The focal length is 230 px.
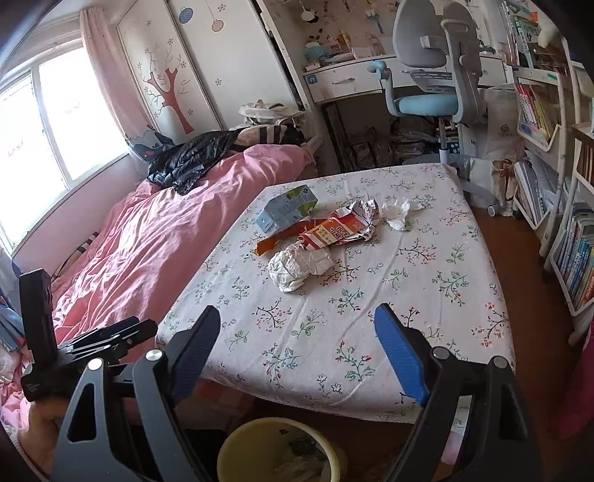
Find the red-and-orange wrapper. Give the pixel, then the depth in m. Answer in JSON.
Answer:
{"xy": [334, 230], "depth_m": 0.354}

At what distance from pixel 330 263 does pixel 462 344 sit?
204 millimetres

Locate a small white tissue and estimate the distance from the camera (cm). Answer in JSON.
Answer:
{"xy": [397, 215], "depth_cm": 34.6}

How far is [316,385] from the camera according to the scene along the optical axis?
0.20 m

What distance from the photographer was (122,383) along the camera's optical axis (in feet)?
0.18

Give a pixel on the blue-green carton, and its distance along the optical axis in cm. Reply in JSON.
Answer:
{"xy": [286, 211], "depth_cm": 40.8}

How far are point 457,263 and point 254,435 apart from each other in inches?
17.91

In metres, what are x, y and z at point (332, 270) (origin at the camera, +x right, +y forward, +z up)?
(0.049, 0.318, -0.029)

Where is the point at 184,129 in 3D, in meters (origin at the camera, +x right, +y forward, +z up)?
(-0.872, 1.439, 0.930)

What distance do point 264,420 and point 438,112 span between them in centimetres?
100.3

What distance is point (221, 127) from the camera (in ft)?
4.53

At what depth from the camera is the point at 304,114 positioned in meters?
1.13

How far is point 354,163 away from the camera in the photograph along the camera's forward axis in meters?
1.51

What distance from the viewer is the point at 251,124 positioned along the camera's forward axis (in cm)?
114.2

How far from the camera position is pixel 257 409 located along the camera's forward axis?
0.51 meters

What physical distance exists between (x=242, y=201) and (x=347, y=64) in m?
1.02

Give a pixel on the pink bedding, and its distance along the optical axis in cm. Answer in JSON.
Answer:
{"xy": [156, 237], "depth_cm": 49.7}

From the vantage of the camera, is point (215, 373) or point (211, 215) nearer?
point (215, 373)

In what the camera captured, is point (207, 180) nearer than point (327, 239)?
No

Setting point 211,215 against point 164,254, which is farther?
point 211,215

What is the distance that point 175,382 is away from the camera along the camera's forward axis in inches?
2.45

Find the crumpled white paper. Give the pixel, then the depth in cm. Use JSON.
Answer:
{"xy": [297, 267], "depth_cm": 30.5}
